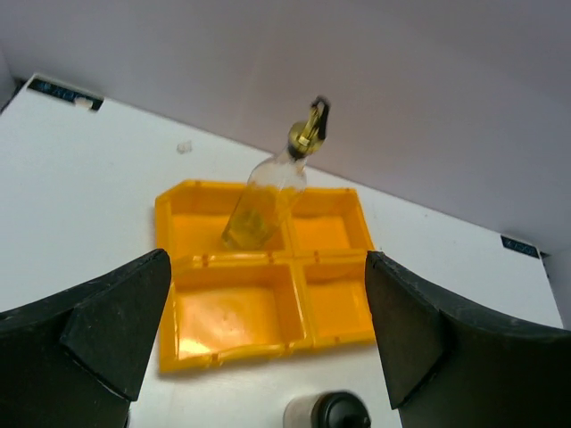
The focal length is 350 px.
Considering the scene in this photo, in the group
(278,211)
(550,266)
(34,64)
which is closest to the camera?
(278,211)

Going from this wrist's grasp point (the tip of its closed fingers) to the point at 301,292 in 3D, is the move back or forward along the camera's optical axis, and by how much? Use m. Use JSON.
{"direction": "forward", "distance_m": 0.315}

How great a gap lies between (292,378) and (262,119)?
0.415m

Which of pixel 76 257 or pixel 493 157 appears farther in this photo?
pixel 493 157

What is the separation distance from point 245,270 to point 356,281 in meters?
0.219

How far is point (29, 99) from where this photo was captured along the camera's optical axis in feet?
1.809

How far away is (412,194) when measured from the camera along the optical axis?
0.725 meters

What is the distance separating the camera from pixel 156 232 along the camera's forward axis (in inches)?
19.28

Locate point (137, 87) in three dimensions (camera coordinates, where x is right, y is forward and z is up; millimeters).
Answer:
(-235, 580, 216)

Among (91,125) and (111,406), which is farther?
(91,125)

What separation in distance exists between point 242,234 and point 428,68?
1.176ft

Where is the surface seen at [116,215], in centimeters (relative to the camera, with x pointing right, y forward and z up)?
(-23.7, 50.9, 0.3)

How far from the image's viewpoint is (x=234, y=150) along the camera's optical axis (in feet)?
2.113

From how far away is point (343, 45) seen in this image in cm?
48.4

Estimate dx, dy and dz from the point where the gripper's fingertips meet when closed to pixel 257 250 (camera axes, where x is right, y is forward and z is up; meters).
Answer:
(-0.026, 0.370, -0.032)

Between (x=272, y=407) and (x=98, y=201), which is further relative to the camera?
(x=98, y=201)

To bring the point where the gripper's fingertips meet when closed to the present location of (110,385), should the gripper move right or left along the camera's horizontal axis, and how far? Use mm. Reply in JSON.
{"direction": "left", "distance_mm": 42}

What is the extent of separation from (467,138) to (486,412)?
0.621 m

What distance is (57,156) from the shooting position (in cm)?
52.1

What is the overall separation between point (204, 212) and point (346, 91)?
29.2 centimetres

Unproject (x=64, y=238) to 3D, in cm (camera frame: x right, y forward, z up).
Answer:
(-28.9, 46.9, -2.8)

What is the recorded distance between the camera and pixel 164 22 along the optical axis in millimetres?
484

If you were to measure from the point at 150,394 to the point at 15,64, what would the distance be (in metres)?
0.558

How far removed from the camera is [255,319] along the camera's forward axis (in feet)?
1.648

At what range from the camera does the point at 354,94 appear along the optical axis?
54.6cm

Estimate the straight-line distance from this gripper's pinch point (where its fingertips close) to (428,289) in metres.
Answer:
0.070

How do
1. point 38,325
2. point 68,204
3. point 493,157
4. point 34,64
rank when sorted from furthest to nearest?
point 493,157
point 34,64
point 68,204
point 38,325
